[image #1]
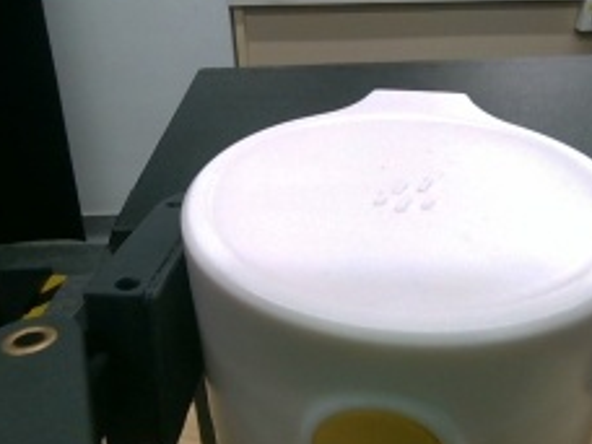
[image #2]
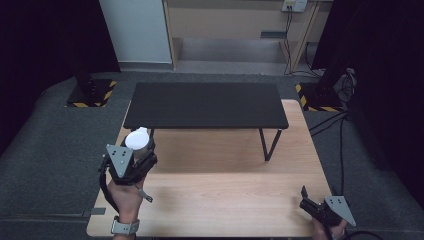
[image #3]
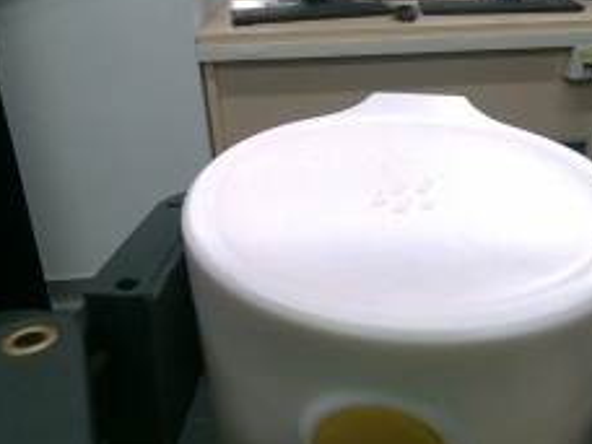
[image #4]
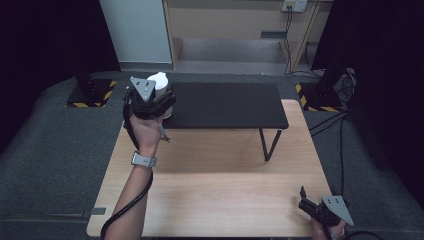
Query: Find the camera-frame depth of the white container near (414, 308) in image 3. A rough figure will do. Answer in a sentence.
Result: The depth of the white container near (414, 308) in image 3 is 6 cm.
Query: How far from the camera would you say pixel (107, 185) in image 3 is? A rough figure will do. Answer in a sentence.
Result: Pixel (107, 185) in image 3 lies at roughly 143 cm from the camera.
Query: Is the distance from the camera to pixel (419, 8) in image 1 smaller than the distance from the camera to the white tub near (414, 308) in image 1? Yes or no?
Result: no
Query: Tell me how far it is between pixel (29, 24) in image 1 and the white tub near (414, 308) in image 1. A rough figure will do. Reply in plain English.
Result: Straight-line distance, pixel (29, 24) in image 1 to the white tub near (414, 308) in image 1: 137 cm.
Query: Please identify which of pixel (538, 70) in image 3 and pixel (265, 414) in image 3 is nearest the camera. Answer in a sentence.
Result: Of pixel (538, 70) in image 3 and pixel (265, 414) in image 3, the camera is closer to pixel (265, 414) in image 3.
